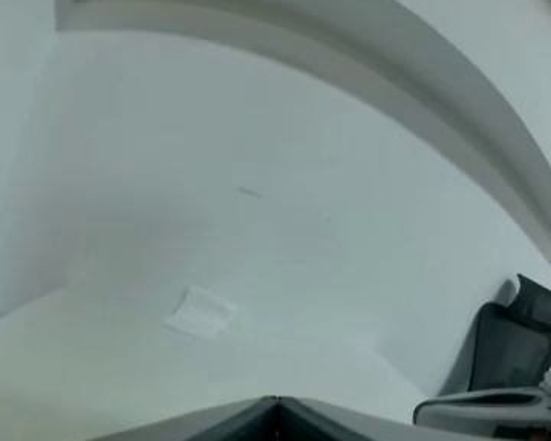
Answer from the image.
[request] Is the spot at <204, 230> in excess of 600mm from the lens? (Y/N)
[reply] N.
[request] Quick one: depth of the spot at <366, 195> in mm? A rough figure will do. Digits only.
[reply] 515
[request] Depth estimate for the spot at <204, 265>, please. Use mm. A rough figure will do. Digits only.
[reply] 451
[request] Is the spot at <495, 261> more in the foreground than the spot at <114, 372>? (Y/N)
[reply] N.
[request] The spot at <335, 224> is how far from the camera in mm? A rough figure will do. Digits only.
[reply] 503
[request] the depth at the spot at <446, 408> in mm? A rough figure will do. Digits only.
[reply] 94
